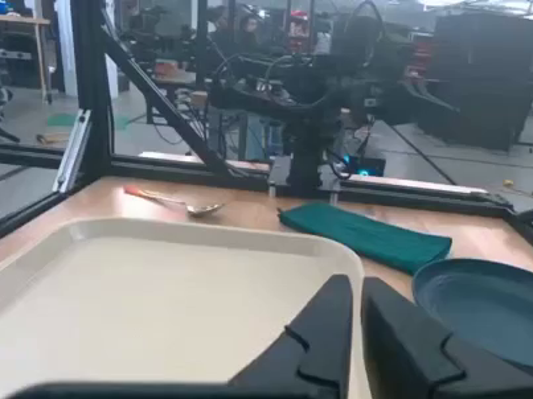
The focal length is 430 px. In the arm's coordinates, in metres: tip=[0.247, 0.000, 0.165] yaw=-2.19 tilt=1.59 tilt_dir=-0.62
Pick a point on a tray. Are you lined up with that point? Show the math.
Tray: at (76, 316)
Spot straight below the gripper: below the picture
Gap right in the picture ~ -0.206 m
Gap up in the picture ~ 0.240 m
Picture right, in the arm's axes = (cos(yaw), sin(yaw)) = (cos(-2.19), sin(-2.19)) = (-0.580, -0.814)
Picture up, in the arm's axes = (-sin(yaw), cos(yaw)) = (0.814, -0.580)
Move = gap right * picture right + gap up * picture up = -0.206 * (-0.580, -0.814) + 0.240 * (0.814, -0.580) = (0.315, 0.028) m
Target = tip + move = (0.247, 0.000) + (0.315, 0.028) = (0.562, 0.028) m
Length of the move = sqrt(0.315**2 + 0.028**2) = 0.316 m
Lined up (within 0.02 m)? 0.316 >= 0.02, so no
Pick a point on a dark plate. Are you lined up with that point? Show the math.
Dark plate: at (504, 308)
Spot straight below the gripper: below the picture
Gap right in the picture ~ 0.221 m
Gap up in the picture ~ 0.327 m
Picture right, in the arm's axes = (cos(yaw), sin(yaw)) = (cos(-2.19), sin(-2.19)) = (-0.580, -0.814)
Picture up, in the arm's axes = (-sin(yaw), cos(yaw)) = (0.814, -0.580)
Move = gap right * picture right + gap up * picture up = 0.221 * (-0.580, -0.814) + 0.327 * (0.814, -0.580) = (0.138, -0.370) m
Target = tip + move = (0.247, 0.000) + (0.138, -0.370) = (0.385, -0.370) m
Length of the move = sqrt(0.138**2 + (-0.370)**2) = 0.395 m
Lined up (within 0.02 m)? 0.395 >= 0.02, so no
